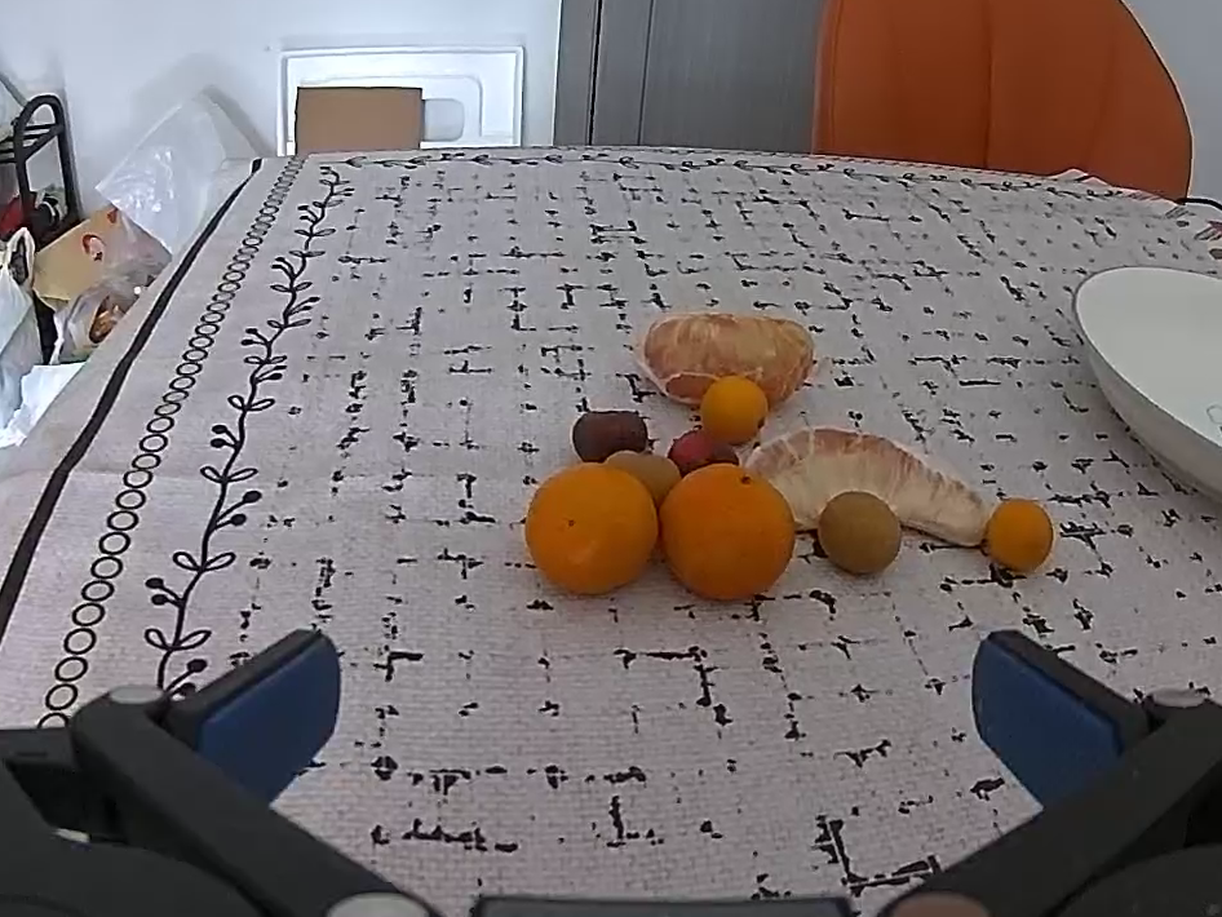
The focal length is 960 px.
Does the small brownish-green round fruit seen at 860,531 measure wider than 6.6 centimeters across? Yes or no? no
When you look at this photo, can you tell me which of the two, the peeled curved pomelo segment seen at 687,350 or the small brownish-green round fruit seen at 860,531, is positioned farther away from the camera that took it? peeled curved pomelo segment
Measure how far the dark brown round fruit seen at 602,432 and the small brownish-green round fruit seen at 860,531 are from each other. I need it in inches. 4
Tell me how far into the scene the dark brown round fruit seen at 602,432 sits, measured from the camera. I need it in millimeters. 332
